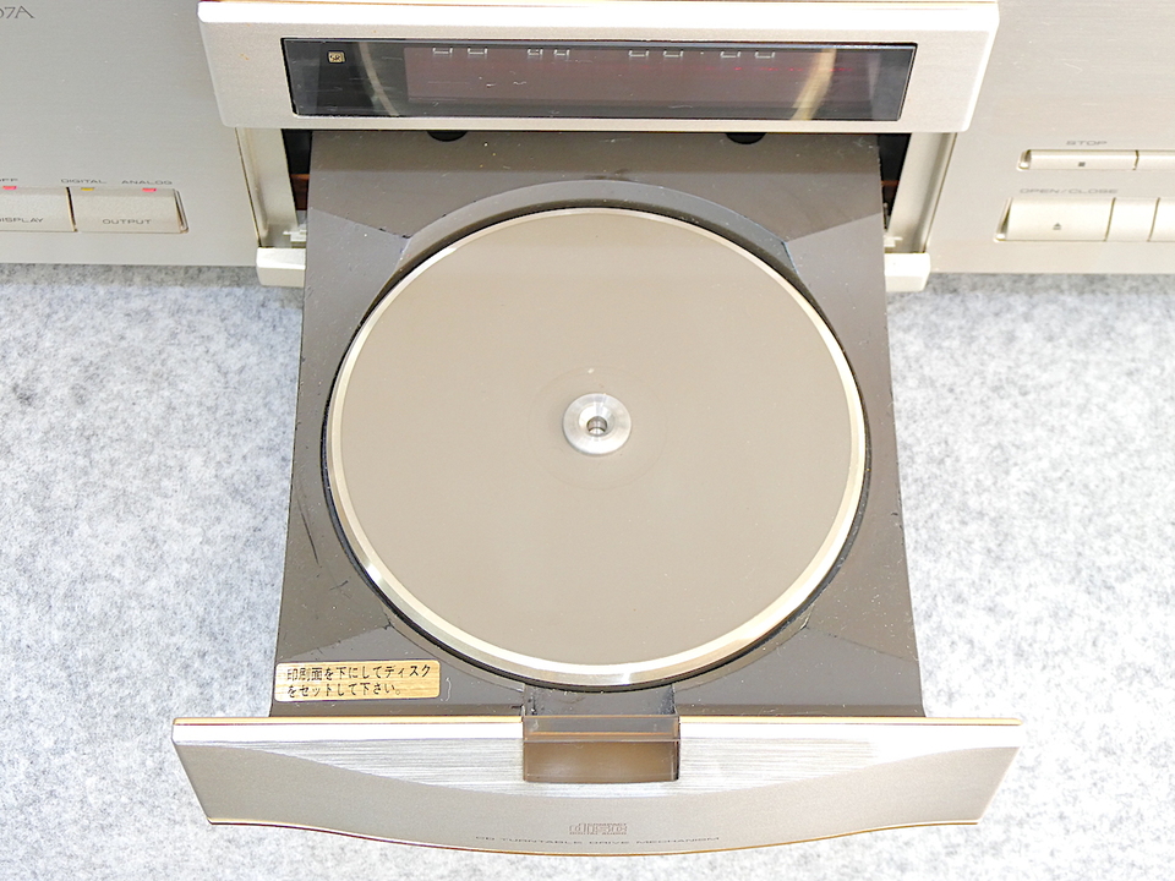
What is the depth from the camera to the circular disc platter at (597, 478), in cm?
45.6
